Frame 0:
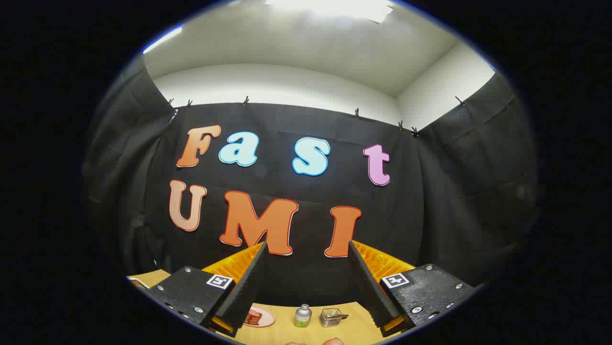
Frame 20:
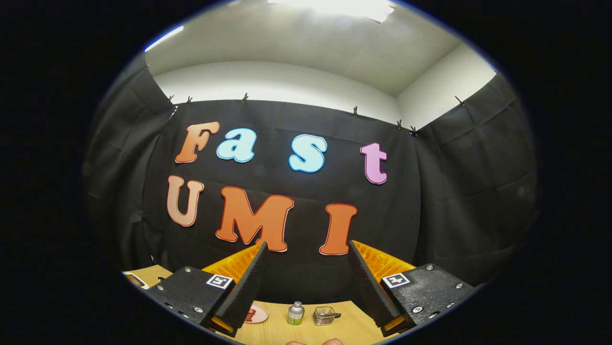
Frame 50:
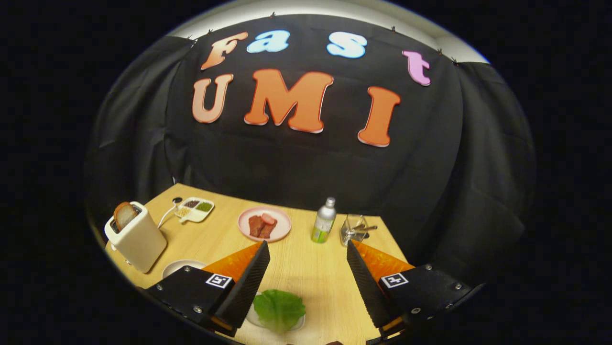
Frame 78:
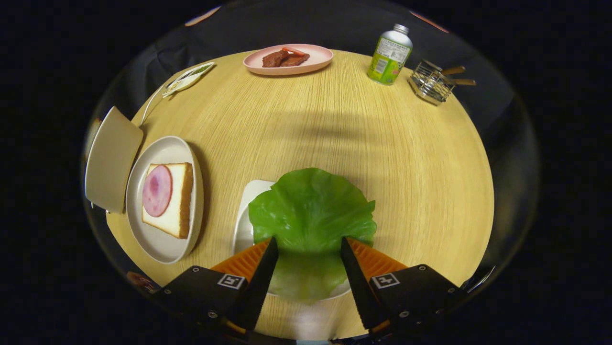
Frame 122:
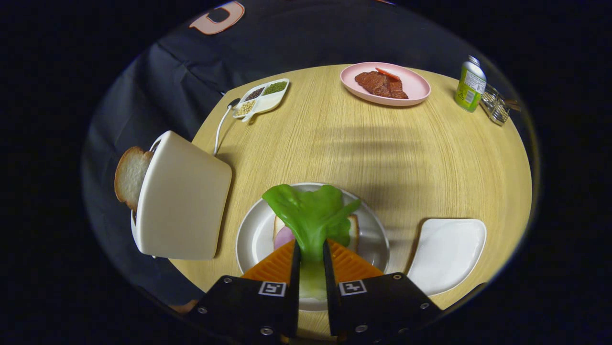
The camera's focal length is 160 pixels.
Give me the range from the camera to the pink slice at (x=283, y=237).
about 17.3 centimeters
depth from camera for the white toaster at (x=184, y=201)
about 16.5 centimeters
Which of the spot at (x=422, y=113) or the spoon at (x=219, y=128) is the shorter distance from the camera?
the spot at (x=422, y=113)
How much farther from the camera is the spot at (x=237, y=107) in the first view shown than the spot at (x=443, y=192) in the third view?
23.3 centimeters
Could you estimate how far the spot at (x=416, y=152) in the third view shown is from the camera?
about 63.4 centimeters
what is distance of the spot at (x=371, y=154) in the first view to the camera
about 90.1 centimeters
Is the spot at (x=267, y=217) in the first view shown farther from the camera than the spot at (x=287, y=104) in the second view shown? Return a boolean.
false
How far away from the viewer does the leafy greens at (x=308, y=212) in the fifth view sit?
about 14.9 centimeters
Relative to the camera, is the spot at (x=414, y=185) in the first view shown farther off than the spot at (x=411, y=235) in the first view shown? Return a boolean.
true
